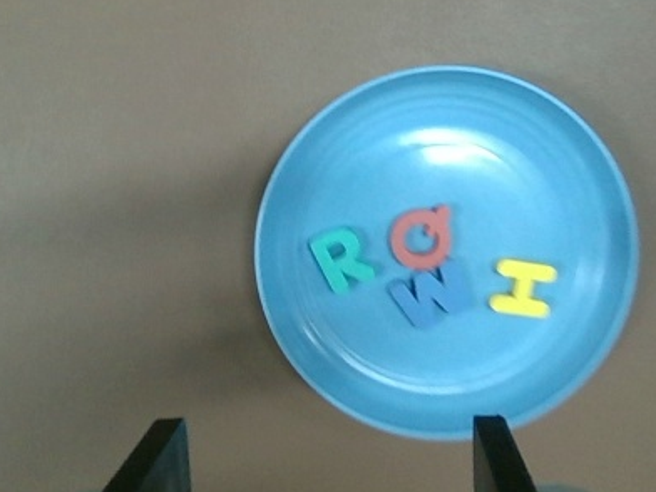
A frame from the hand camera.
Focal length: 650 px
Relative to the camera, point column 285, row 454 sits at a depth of 0.388 m.
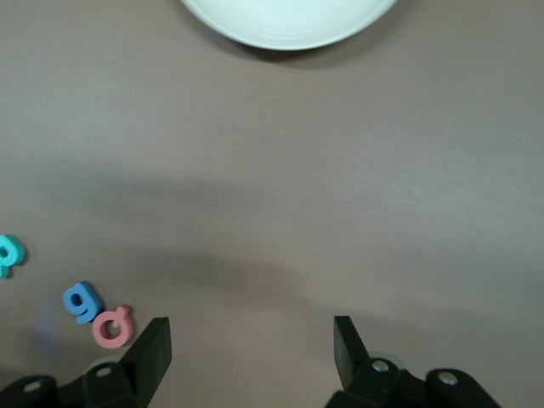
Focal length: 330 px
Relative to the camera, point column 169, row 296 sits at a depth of 0.283 m.
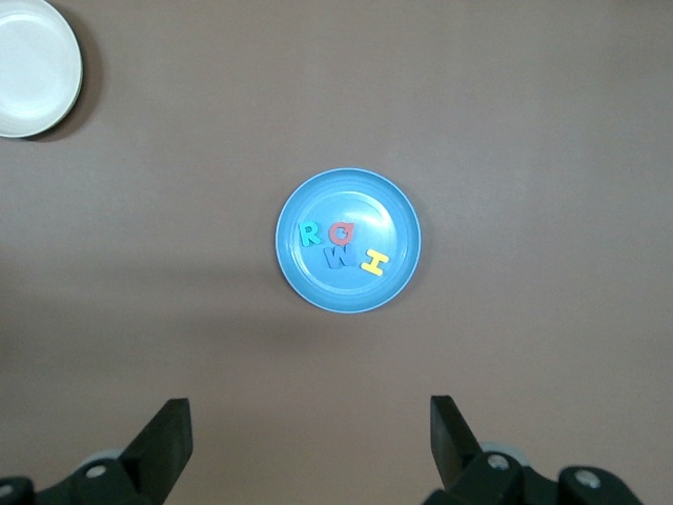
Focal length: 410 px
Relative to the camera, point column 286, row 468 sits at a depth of 0.604 m.
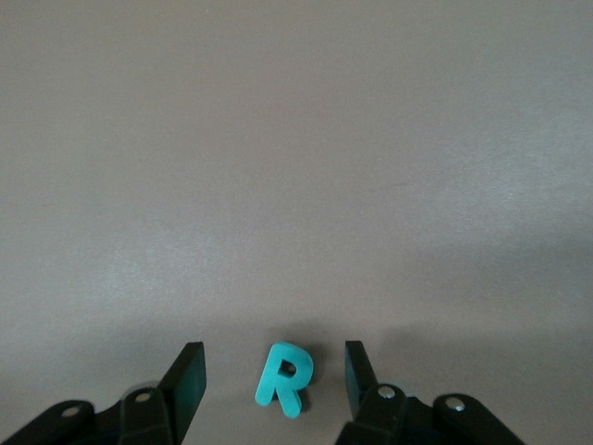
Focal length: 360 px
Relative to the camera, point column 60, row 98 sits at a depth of 0.246 m.
